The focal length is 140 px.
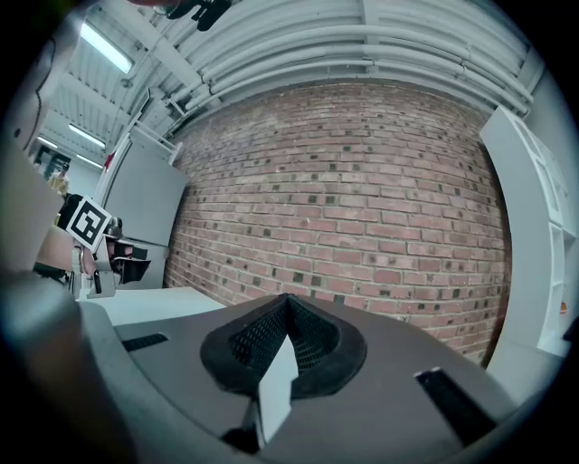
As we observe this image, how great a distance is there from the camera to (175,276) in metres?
0.804

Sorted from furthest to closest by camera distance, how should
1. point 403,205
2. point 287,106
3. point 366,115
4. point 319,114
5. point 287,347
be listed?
point 287,106 → point 319,114 → point 366,115 → point 403,205 → point 287,347

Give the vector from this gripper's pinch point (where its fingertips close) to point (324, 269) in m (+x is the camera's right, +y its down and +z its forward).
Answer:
(0.146, 0.106, 0.421)

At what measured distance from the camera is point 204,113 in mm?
1306

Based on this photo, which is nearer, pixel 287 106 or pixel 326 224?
pixel 326 224

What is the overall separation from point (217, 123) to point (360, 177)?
143.3 cm

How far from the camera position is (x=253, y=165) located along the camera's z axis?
0.764 meters

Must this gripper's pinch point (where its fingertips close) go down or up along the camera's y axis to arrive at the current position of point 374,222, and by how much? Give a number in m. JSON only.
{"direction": "up", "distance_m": 0.083}

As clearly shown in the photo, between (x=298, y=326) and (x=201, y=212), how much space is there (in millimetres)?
975

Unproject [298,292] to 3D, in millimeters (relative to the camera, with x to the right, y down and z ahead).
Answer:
(39, 257, 536)

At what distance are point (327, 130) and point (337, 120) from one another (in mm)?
107

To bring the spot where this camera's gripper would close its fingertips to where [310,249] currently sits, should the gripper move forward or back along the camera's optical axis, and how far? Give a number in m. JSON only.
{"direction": "forward", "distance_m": 0.455}

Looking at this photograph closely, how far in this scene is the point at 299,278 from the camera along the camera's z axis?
1.801ft

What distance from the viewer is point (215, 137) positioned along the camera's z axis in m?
1.007

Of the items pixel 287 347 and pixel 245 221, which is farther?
pixel 245 221

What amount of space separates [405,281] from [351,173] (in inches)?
20.05

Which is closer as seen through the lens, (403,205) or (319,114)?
(403,205)

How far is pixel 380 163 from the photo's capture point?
53.5 cm

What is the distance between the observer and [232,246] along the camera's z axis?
0.686 metres

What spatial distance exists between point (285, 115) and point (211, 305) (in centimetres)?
123.8

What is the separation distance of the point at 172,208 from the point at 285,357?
43.11 inches

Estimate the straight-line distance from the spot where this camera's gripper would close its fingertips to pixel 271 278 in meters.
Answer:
0.512

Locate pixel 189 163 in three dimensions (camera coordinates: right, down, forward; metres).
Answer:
(-0.953, -0.633, 1.057)

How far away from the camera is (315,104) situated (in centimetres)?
73.6

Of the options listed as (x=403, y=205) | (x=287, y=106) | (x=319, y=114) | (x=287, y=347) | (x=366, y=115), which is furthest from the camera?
(x=287, y=106)

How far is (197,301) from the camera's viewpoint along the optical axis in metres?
0.560

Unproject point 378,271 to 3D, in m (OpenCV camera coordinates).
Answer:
(0.341, 0.159, 0.459)
